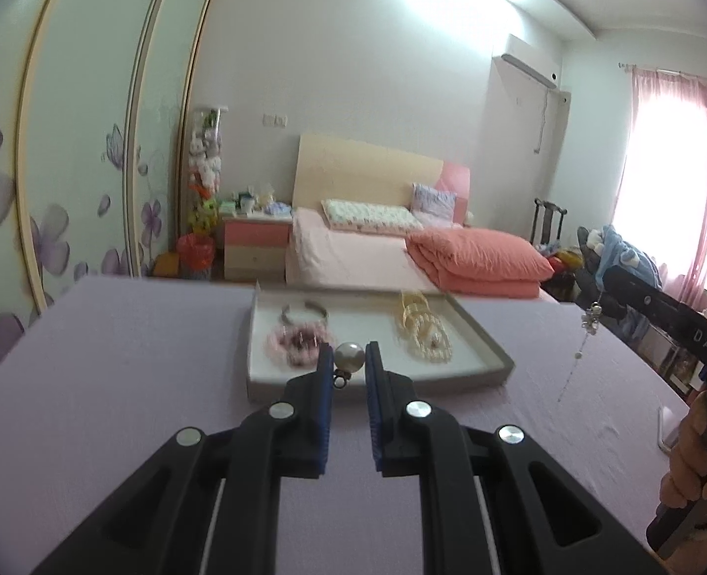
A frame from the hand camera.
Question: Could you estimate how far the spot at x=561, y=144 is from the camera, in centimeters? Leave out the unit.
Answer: 242.7

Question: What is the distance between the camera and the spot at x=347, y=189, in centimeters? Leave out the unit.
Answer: 219.9

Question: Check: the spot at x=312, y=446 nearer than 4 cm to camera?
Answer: No.

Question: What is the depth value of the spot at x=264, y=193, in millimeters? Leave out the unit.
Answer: 2037

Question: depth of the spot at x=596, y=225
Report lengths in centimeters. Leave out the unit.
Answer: 212.9

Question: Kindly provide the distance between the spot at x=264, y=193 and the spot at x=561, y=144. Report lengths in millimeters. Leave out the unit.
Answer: 3019

